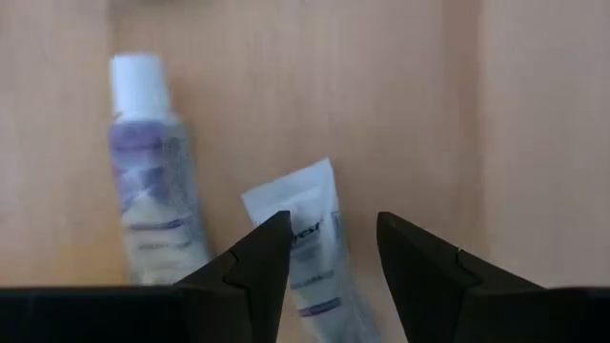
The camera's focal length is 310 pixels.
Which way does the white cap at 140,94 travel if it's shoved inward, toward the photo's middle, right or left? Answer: right
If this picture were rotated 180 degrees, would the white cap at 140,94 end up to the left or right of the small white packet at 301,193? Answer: right
